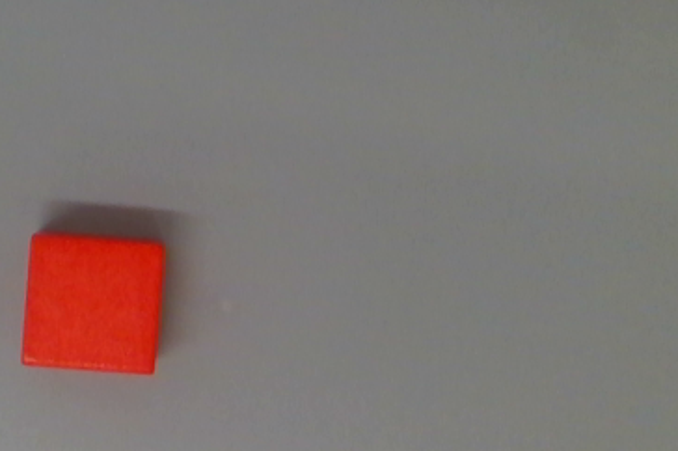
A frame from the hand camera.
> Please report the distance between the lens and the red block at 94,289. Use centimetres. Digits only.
37.5
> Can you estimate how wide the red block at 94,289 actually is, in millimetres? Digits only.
43
